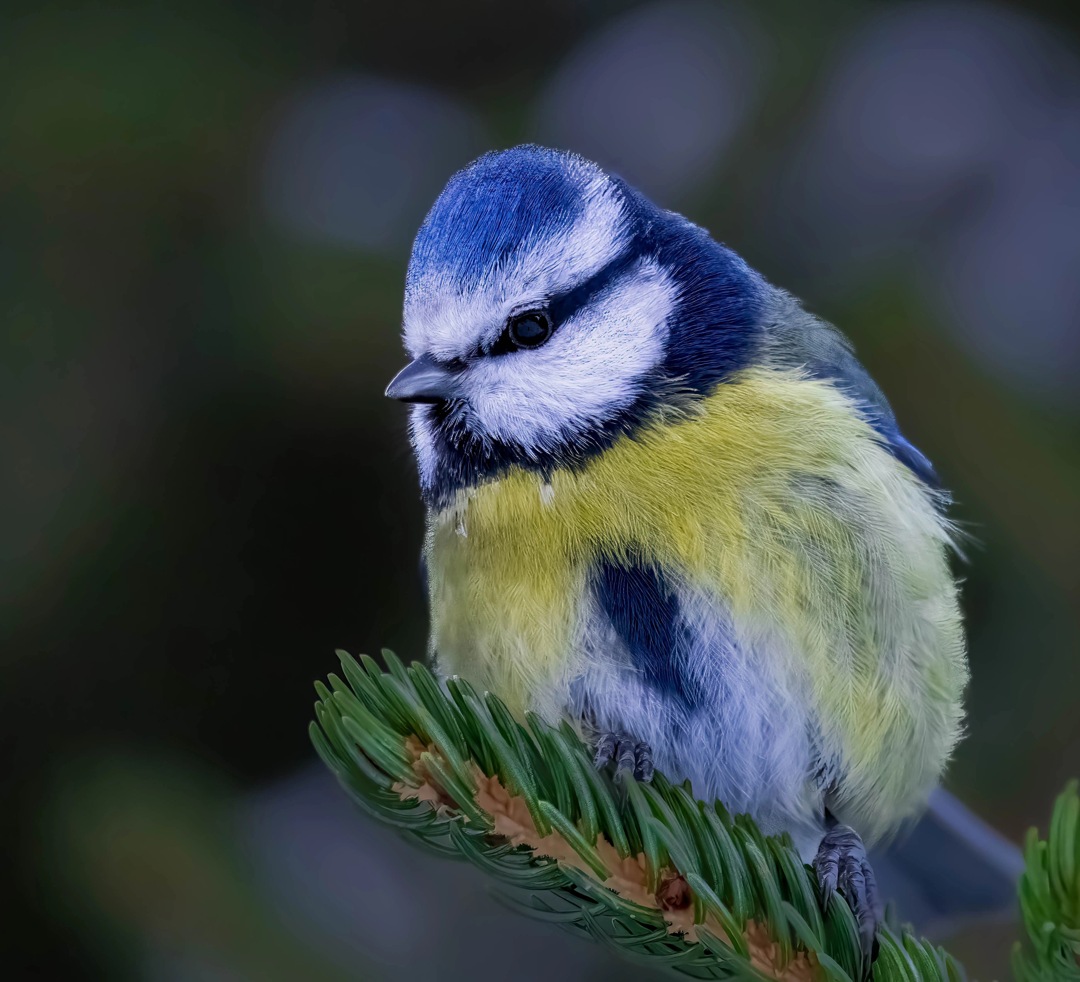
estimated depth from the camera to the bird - 6.2 inches.
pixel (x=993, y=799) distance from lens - 8.0 inches.
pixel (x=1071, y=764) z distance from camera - 8.0 inches.
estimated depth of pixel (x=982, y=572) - 8.2 inches.
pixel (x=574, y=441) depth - 6.4 inches.
